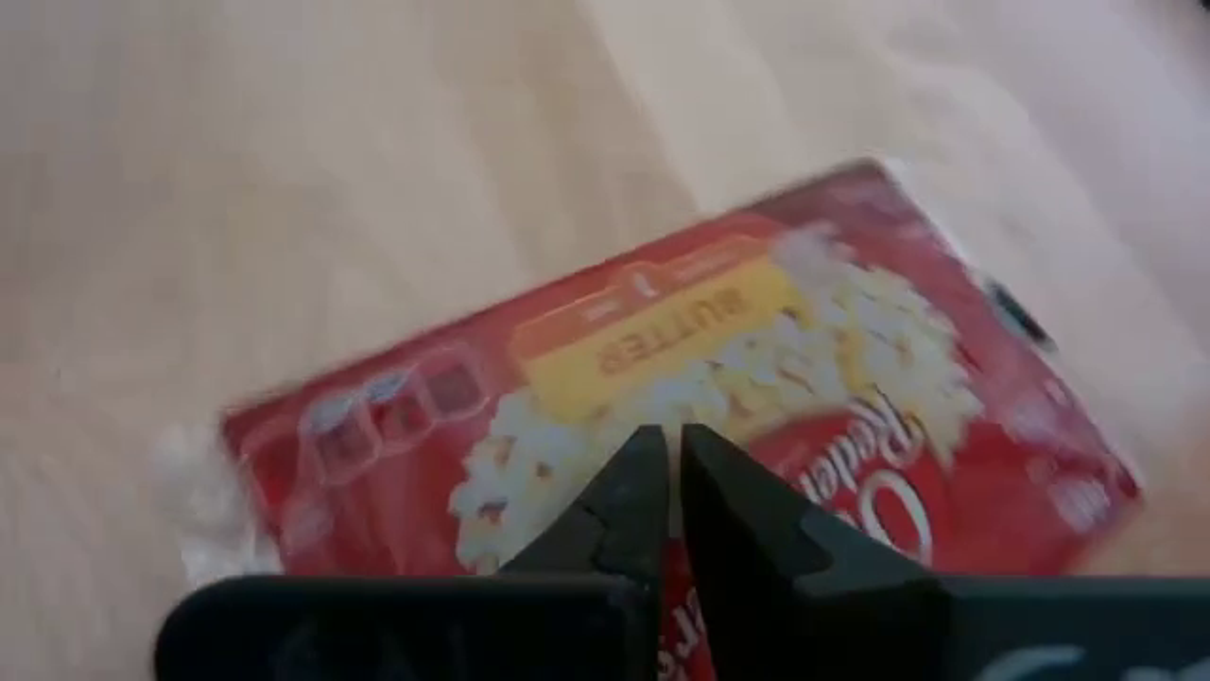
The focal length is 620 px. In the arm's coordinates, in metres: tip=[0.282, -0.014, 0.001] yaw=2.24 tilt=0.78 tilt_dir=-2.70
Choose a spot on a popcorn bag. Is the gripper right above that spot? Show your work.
Popcorn bag: pixel (700, 396)
Spot straight below the gripper: (642, 469)
Gap right in the image: about 0.007 m
Gap up in the image: about 0.010 m
Image right, in the arm's axes = (cos(yaw), sin(yaw)) = (cos(2.24), sin(2.24)) = (-0.620, 0.784)
Image up, in the arm's axes = (-sin(yaw), cos(yaw)) = (-0.784, -0.620)
Move = gap right * image right + gap up * image up = 0.007 * (-0.620, 0.784) + 0.010 * (-0.784, -0.620) = (-0.012, -0.001) m
Target = tip + move = (0.282, -0.014) + (-0.012, -0.001) = (0.270, -0.015) m
Length of the move = sqrt((-0.012)^2 + (-0.001)^2) = 0.012 m
Lined up (within 0.02 m)? 0.012 < 0.02, so yes
